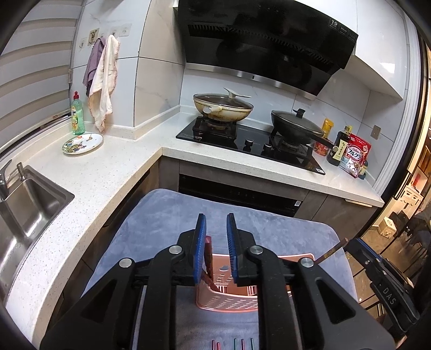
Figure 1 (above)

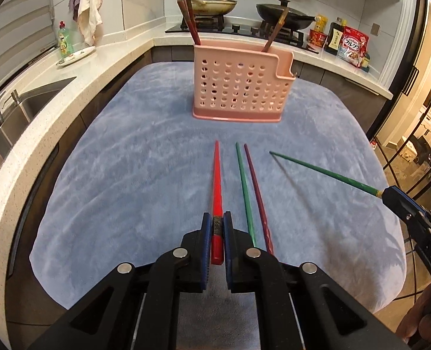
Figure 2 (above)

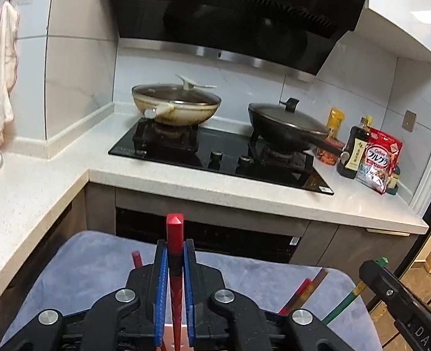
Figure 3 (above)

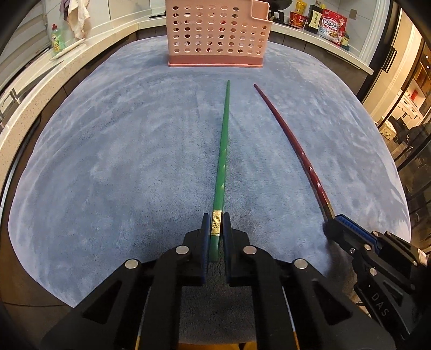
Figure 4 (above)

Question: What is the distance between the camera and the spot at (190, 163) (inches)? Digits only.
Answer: 5.9

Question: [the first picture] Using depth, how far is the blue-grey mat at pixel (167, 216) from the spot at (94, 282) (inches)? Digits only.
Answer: 10.6

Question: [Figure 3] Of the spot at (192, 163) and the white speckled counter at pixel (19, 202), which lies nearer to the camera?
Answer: white speckled counter at pixel (19, 202)

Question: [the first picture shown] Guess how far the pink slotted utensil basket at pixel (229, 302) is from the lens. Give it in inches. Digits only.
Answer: 7.8

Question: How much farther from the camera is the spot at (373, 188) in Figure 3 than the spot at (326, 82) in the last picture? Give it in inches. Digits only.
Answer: 26.5

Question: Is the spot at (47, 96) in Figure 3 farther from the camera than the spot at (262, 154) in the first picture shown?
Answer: No

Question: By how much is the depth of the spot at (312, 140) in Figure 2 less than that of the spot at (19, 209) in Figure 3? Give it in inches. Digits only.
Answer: 2.7

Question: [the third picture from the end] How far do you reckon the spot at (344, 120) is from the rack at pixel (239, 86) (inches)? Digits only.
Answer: 13.4

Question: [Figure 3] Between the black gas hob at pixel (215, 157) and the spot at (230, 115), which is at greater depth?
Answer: spot at (230, 115)

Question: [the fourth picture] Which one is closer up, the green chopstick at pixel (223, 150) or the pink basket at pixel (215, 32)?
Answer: green chopstick

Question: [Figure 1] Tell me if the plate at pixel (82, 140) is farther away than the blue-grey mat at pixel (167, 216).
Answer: Yes

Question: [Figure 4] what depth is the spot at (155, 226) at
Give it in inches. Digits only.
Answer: 4.8

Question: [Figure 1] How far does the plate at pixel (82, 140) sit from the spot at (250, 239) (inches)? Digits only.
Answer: 31.1

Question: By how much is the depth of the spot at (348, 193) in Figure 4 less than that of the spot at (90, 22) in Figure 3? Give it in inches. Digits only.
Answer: 20.7

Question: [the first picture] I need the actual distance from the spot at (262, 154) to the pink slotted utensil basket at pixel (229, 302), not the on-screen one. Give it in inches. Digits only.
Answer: 25.1

